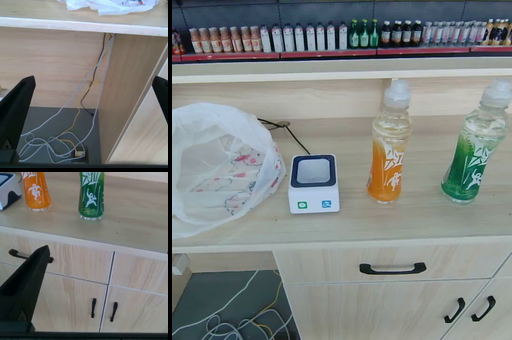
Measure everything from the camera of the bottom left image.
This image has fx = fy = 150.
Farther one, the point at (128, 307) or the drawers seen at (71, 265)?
the point at (128, 307)

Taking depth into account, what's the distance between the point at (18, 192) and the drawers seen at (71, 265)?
approx. 29.9 centimetres

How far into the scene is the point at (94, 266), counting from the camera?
approx. 40.4 centimetres

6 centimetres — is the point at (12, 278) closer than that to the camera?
no

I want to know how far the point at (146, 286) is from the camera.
approx. 42.3 centimetres

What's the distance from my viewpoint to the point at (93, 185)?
approx. 33.5 centimetres

